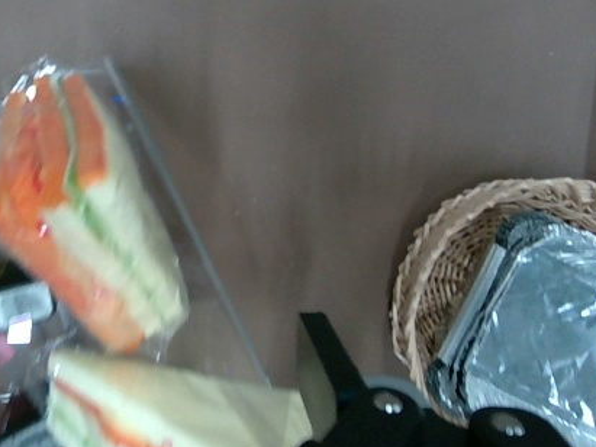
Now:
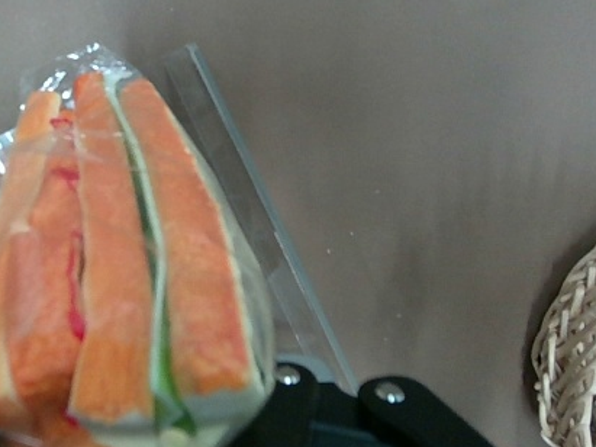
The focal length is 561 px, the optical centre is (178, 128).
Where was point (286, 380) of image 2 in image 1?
on the gripper
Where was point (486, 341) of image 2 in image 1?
[358, 284]
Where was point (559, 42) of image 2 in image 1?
[408, 57]
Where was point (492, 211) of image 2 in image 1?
[360, 183]
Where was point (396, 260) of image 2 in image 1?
[288, 220]
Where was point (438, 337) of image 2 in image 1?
[321, 280]
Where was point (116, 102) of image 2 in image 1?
[54, 87]
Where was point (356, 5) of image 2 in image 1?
[255, 27]
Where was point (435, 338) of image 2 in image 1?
[319, 281]
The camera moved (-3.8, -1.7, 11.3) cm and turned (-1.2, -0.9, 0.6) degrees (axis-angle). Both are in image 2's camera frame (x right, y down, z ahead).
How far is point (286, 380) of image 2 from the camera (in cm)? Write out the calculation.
Match in image 1: it moves with the camera, so can't triangulate
Depth by eye ≈ 10.3 cm
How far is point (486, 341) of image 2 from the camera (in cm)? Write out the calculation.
Match in image 1: (358, 284)
Lens distortion: small
With the camera's turn undone = (358, 284) rotated by (1.2, 0.9, -0.6) degrees = (368, 270)
Disparity in x = 368 − 486 = -118 px
Pixels from centre = 368 − 178 = 190 px
Depth = (focal length × move right − pixels from centre × move ahead) / disparity = (561 × (-3.8) − 190 × 11.3) / (-118) = (-2131.8 − 2147) / (-118) = -4278.8 / (-118) = 36.3 cm
